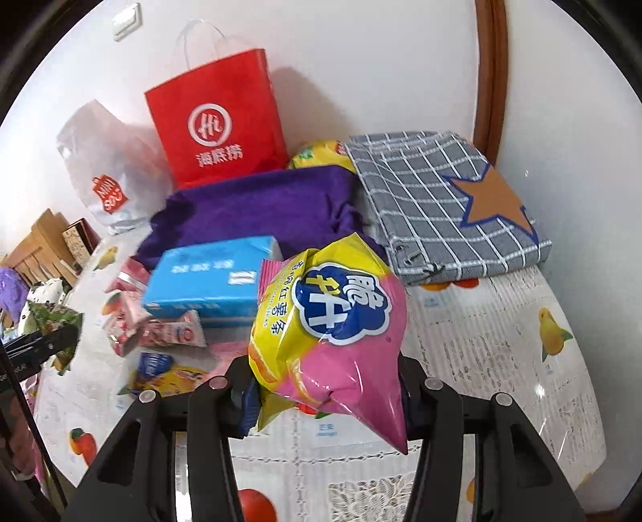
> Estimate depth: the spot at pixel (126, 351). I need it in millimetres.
233 millimetres
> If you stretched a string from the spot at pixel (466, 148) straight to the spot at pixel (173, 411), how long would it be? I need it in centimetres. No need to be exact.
52 centimetres
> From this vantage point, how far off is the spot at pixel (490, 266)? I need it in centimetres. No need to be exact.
25 centimetres
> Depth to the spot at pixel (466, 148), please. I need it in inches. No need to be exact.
14 inches
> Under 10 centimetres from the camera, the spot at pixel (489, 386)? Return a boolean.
false
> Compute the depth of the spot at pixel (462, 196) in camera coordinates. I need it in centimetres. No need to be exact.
34 centimetres
